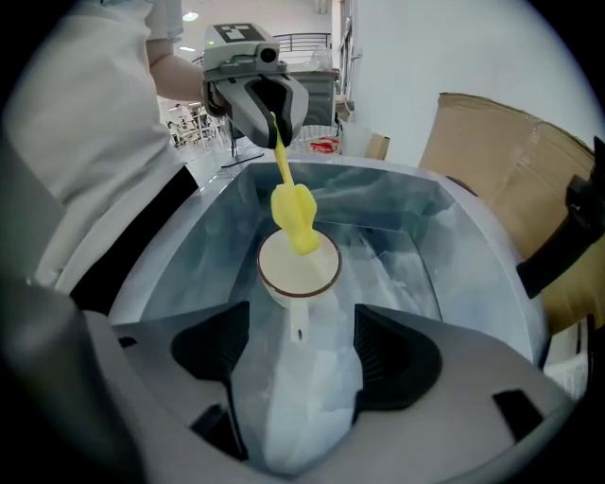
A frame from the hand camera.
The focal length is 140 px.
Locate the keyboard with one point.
I can't tell, because I don't see any keyboard.
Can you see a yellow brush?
Yep
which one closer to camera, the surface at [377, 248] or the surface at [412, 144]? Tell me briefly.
The surface at [377, 248] is the nearer one.
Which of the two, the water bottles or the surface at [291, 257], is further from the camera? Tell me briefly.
I can't find the water bottles in this picture.
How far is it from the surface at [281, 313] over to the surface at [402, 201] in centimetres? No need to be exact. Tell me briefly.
About 28 cm apart.
